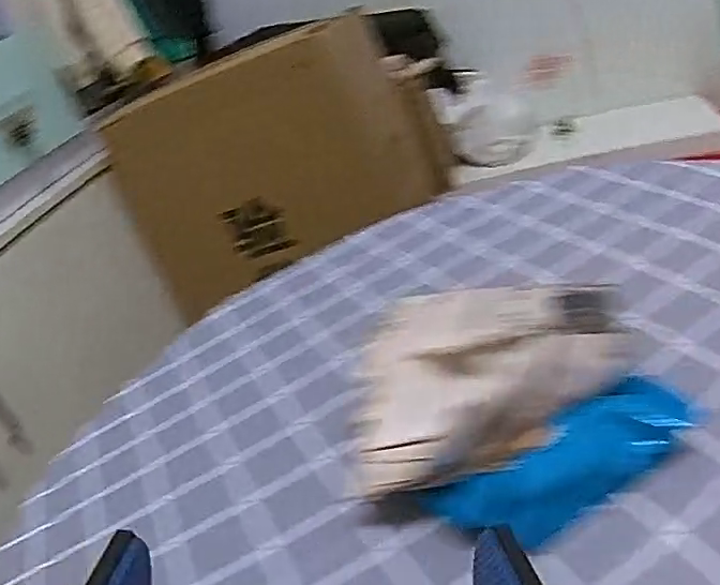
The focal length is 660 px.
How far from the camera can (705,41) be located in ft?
4.498

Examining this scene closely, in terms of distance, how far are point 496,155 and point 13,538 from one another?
1.303 metres

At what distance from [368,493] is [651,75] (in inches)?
60.81

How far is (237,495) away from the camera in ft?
0.914

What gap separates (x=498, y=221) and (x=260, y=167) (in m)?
0.672

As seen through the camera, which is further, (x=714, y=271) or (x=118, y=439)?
(x=118, y=439)

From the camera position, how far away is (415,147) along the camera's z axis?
1.245 meters

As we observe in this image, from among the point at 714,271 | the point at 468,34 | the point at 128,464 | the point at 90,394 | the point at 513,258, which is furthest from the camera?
the point at 468,34

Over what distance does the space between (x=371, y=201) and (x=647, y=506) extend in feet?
2.853

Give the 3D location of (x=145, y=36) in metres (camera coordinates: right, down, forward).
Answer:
(-0.406, -0.509, 1.179)

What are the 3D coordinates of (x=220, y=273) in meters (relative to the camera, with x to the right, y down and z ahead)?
(-0.246, -0.036, 1.156)

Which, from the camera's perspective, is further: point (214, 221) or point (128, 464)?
point (214, 221)

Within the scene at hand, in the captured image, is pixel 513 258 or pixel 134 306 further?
pixel 134 306

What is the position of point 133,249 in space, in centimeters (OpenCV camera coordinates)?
(-40.3, -8.4, 114.0)

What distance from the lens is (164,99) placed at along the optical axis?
99.8 centimetres

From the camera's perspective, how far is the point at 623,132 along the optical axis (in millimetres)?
1371

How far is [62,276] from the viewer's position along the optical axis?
967 mm

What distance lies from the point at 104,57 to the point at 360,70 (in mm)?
506

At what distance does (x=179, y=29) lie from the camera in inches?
49.12

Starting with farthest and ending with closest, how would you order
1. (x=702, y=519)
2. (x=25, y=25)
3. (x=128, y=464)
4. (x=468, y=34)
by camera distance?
(x=468, y=34) > (x=25, y=25) > (x=128, y=464) > (x=702, y=519)

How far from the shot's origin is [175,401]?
0.373 meters

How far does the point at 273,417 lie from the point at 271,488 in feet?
0.170

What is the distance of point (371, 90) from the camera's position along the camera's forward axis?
1.082m
